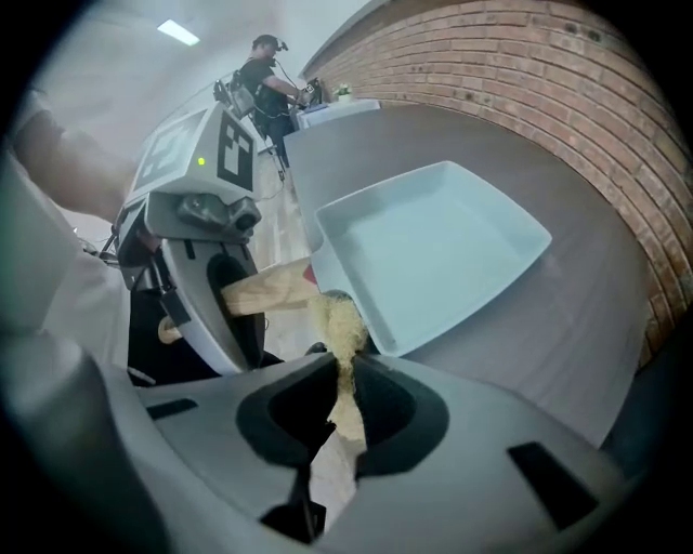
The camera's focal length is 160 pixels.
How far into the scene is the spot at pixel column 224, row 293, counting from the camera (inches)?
It's about 4.2 in away.

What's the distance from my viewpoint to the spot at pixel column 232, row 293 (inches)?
The spot at pixel column 232, row 293 sits about 4.2 in away.

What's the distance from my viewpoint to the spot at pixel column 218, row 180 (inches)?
Roughly 3.3 in.

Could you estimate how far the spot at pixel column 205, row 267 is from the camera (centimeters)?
I'd estimate 9.4 cm.

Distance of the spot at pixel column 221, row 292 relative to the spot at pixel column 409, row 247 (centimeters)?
The distance is about 17.8 cm.

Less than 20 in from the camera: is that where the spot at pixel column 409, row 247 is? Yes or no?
Yes

